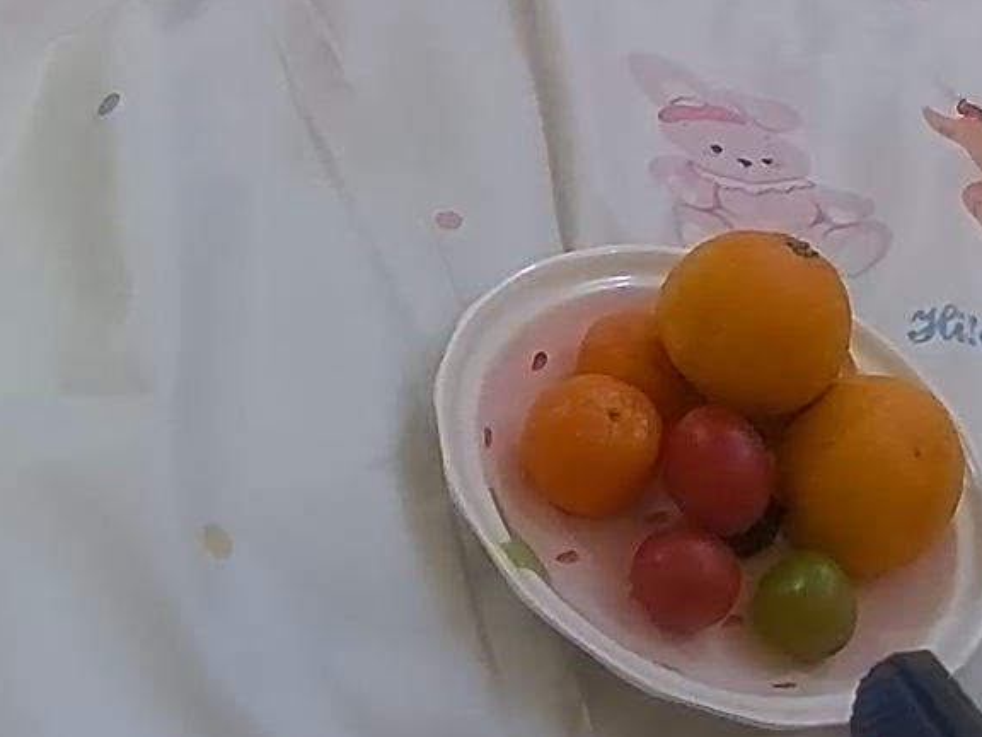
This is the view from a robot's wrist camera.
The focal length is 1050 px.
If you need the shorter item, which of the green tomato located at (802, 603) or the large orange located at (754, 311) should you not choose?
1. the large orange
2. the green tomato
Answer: 1.
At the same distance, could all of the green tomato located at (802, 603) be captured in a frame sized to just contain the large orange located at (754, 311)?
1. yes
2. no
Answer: 1.
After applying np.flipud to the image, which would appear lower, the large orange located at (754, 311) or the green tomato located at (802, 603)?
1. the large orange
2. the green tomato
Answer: 1.
